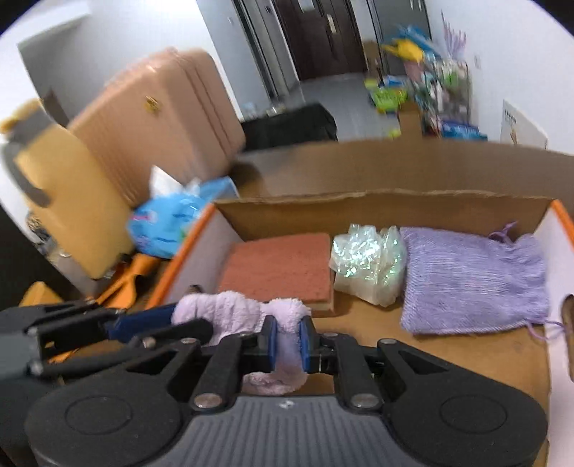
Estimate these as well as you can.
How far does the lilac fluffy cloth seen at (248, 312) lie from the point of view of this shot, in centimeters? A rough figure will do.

16

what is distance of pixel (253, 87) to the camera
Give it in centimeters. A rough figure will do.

259

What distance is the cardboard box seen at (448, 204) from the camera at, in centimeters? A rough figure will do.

18

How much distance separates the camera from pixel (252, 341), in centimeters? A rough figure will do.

10

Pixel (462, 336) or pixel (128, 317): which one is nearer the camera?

pixel (128, 317)

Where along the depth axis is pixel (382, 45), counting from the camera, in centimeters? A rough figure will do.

182

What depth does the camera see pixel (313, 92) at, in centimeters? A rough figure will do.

325

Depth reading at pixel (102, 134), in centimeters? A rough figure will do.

33

